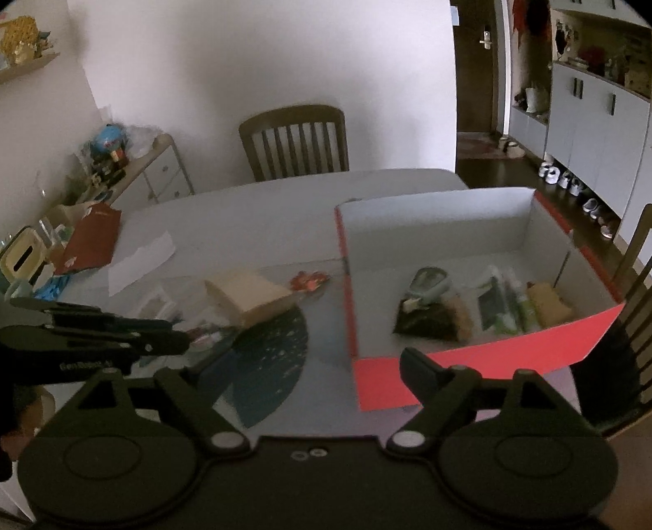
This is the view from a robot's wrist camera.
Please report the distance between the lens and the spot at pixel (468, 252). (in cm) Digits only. 41
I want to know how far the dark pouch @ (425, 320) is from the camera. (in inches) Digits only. 12
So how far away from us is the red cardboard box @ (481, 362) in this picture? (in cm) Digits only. 21
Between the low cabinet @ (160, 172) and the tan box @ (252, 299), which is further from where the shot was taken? low cabinet
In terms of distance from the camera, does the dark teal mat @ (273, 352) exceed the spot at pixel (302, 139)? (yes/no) no
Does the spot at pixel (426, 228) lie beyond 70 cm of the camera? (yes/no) no
